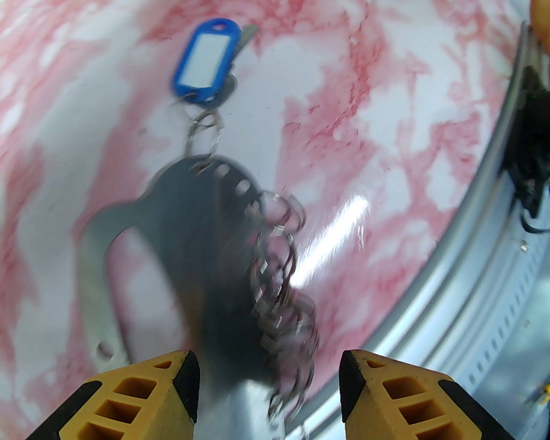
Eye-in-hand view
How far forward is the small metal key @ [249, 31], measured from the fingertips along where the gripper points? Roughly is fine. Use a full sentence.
Looking down the gripper's axis, the fingertips are behind the small metal key @ [249, 31] by 8 centimetres.
